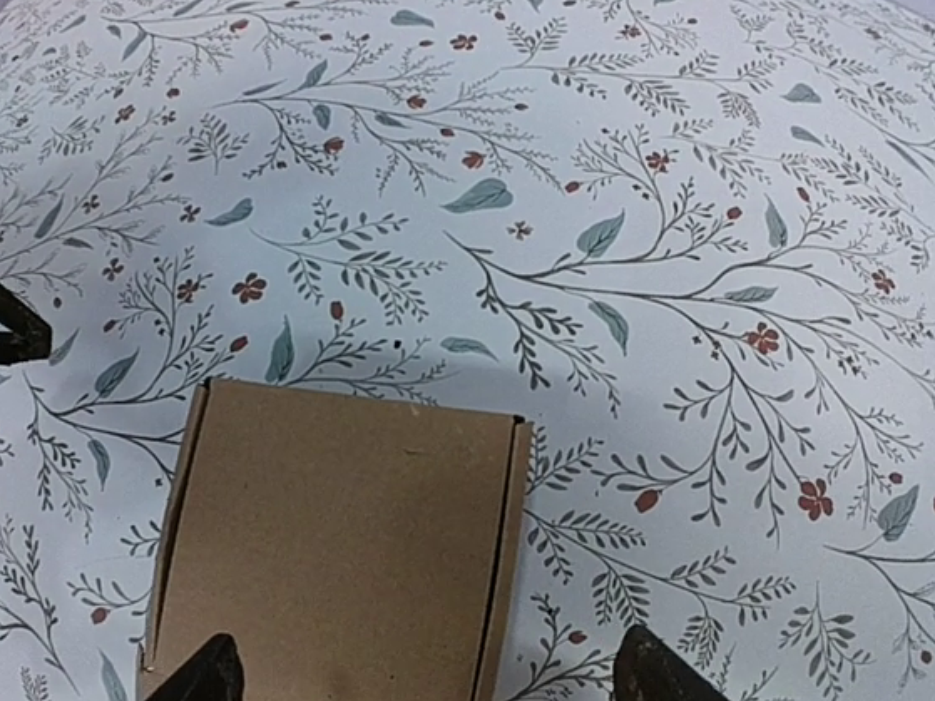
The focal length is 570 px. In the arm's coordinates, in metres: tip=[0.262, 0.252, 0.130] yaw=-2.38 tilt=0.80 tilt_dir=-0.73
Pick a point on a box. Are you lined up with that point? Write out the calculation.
Box: at (342, 527)
Spot straight below the gripper: (445, 632)
Offset right in the image ≈ -0.030 m
Offset up in the image ≈ 0.031 m
Image right, in the arm's axes = (cos(yaw), sin(yaw)) = (cos(-2.38), sin(-2.38)) = (-0.724, -0.690)
Image up, in the arm's axes = (-sin(yaw), cos(yaw)) = (0.690, -0.724)
Move = offset right · image right + offset up · image up = -0.030 · (-0.724, -0.690) + 0.031 · (0.690, -0.724) = (0.043, -0.002) m
New position = tip + move = (0.262, 0.252) + (0.043, -0.002) = (0.305, 0.250) m
Distance to move = √(0.043² + (-0.002)²) = 0.043 m
Lined up (within 0.02 m)? 0.043 ≥ 0.02, so no
